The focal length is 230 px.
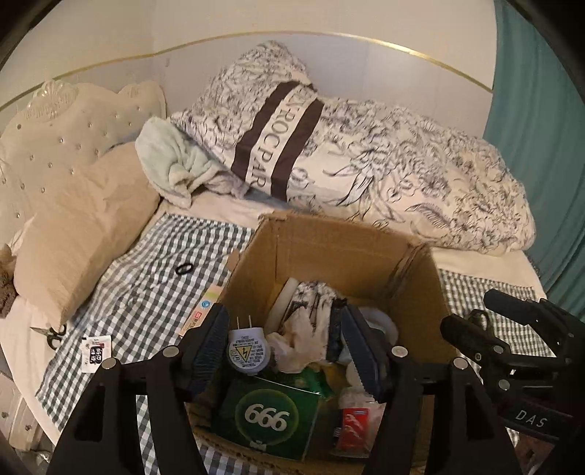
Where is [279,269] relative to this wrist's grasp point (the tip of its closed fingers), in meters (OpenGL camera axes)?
(-0.006, 0.005, -0.226)

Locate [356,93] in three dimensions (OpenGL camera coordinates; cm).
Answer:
(35.7, 77.6, -87.1)

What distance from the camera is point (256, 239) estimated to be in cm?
25.0

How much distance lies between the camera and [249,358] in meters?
0.187

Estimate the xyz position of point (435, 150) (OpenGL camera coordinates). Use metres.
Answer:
(0.464, 0.307, -0.524)

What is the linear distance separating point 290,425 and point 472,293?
0.470m

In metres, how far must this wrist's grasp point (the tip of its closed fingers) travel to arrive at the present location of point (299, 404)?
0.123

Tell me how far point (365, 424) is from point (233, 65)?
3.095 ft

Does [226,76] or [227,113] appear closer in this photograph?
[227,113]

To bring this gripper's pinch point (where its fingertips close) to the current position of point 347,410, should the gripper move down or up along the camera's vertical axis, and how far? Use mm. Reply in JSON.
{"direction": "down", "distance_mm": 136}

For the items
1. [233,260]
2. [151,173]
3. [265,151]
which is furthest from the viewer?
[151,173]

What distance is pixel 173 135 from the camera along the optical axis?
1.662 feet

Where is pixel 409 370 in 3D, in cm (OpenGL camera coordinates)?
(4.4, -4.2, -6.2)

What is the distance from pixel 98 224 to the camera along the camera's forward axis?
34.7 cm

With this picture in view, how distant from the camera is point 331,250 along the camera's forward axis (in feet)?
1.008

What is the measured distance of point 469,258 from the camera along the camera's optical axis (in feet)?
1.474

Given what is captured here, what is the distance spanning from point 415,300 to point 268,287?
0.211m

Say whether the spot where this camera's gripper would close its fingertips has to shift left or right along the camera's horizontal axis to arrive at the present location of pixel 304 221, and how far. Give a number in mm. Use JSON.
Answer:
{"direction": "right", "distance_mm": 27}

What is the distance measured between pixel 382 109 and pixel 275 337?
69.9 centimetres

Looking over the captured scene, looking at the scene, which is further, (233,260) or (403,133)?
(403,133)

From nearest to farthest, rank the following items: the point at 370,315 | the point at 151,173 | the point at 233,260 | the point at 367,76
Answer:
the point at 233,260, the point at 370,315, the point at 151,173, the point at 367,76

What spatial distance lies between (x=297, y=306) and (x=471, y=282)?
421 millimetres

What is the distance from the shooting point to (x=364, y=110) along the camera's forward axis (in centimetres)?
57.1

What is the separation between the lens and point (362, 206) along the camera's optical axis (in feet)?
1.439

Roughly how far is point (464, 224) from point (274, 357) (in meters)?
0.533

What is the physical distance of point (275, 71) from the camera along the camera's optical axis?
0.540 m

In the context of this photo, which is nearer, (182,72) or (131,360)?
(131,360)
